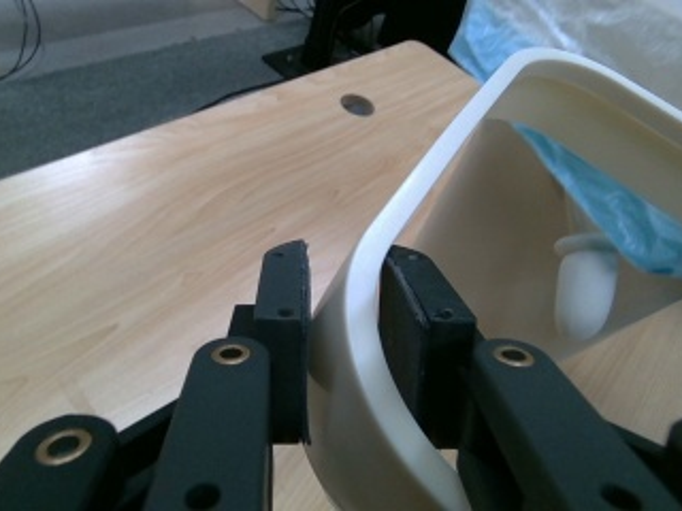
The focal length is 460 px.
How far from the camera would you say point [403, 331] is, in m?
0.086 m

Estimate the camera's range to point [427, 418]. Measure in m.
0.082 m

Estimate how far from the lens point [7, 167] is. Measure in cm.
119.9 cm

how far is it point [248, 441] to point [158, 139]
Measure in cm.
50.5 cm

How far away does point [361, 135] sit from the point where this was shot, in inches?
23.6 in

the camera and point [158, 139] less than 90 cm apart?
yes

